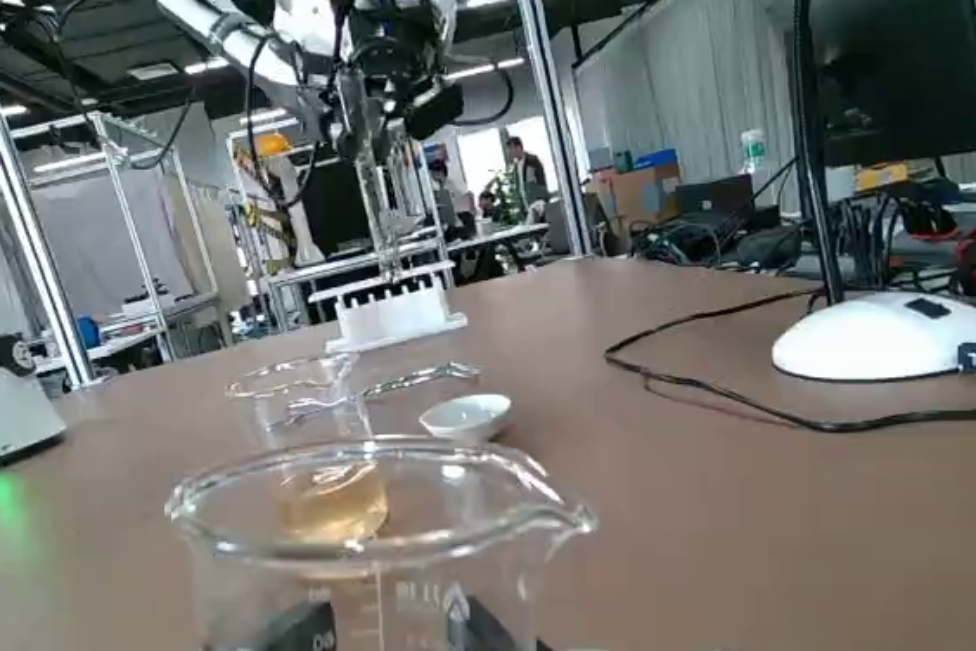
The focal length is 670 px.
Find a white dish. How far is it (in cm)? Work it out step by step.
Position in the image: (471, 419)
Opposite edges: (421, 418), (507, 418)
Span in pixels = 507 - 421 = 86 px
Physical span ~ 6.3 cm
Depth = focal length * physical span / span in pixels = 670 * 6.3 / 86 = 49.1 cm
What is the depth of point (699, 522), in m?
0.314
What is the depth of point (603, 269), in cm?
124.2
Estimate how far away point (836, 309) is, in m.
0.479
